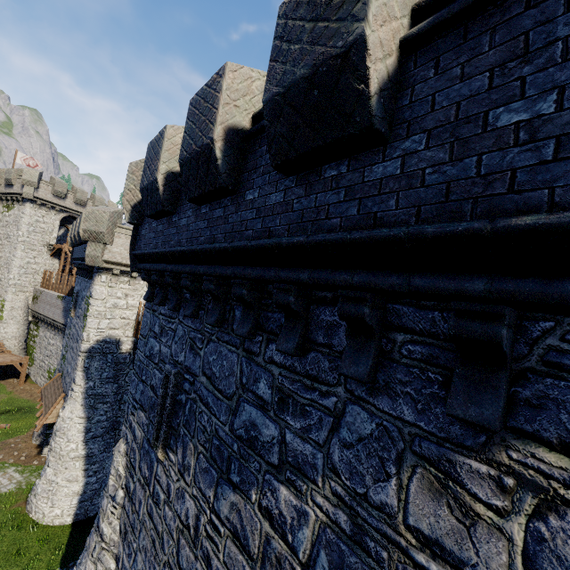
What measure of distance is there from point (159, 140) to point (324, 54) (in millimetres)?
4991

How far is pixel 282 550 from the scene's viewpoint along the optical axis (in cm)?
327

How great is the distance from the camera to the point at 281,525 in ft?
10.9

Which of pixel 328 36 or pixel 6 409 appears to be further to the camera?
pixel 6 409

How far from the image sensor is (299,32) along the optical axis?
111 inches

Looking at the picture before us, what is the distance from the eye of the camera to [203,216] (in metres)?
5.15

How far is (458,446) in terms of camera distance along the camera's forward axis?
7.13ft

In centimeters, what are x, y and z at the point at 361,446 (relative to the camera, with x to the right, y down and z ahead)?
(74, 156, 275)

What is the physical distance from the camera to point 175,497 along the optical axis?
17.5 feet

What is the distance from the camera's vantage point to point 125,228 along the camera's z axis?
659 inches

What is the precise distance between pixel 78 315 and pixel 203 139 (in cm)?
1959

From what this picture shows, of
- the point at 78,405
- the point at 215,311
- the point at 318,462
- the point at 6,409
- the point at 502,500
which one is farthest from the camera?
the point at 6,409

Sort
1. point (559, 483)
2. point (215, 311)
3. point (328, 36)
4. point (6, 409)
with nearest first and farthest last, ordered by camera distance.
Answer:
point (559, 483) → point (328, 36) → point (215, 311) → point (6, 409)

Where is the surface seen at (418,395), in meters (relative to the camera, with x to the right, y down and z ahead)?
(1.14, 0.95, 2.44)

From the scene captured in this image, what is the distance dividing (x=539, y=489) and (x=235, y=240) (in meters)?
3.85

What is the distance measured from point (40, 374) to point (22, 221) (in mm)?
17288

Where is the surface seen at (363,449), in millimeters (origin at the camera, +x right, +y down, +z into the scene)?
(755, 1573, 2729)

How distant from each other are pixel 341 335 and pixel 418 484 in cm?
142

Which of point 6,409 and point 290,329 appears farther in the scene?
point 6,409

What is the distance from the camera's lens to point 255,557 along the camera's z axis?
11.7 ft

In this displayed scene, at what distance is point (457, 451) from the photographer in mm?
2170

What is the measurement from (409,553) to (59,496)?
2071cm

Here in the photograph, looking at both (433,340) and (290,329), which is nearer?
(433,340)
